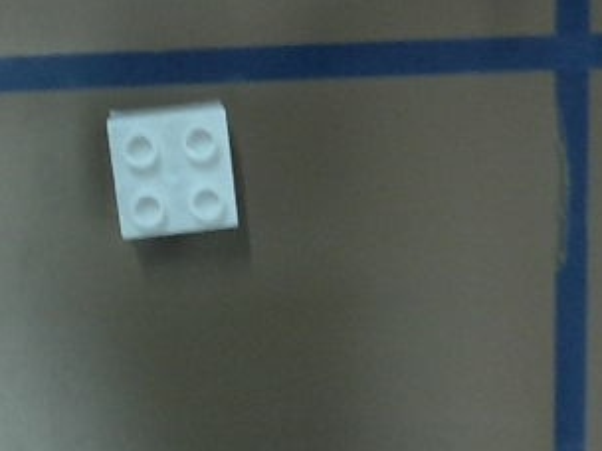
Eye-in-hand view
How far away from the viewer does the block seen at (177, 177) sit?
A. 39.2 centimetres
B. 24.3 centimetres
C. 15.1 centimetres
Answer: B. 24.3 centimetres
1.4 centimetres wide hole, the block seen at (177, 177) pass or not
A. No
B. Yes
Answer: A. No
